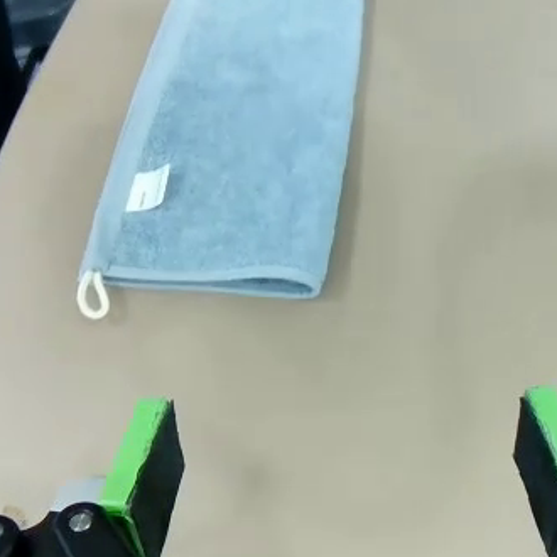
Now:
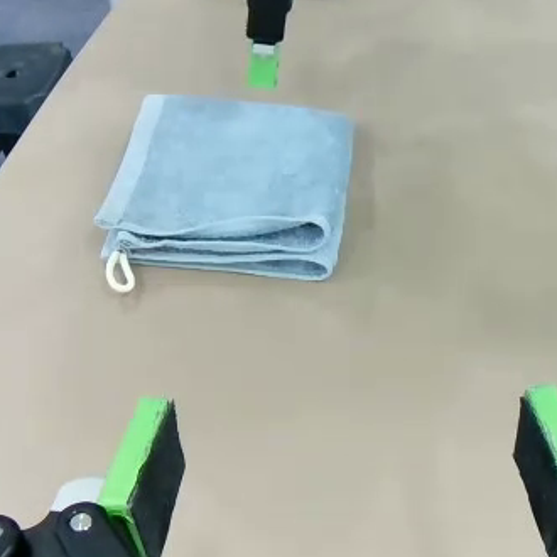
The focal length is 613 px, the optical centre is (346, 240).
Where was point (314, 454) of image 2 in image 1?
[346, 362]
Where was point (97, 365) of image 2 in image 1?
[131, 287]
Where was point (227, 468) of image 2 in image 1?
[261, 380]
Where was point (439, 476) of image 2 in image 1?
[471, 380]
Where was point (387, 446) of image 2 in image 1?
[418, 350]
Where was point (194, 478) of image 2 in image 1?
[231, 392]
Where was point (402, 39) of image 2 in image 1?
out of view
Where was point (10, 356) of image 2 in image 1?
[48, 287]
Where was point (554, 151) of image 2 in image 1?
out of view
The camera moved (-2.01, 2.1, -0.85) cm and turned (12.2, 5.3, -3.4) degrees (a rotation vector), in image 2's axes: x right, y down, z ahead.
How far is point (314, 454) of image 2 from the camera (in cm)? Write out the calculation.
Same point in image 1: (346, 362)
Lens distortion: too large to triangulate
Depth by eye ≈ 35.0 cm
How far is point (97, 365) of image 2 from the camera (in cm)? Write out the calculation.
Same point in image 1: (131, 287)
Lens distortion: too large to triangulate
Depth by eye ≈ 37.1 cm
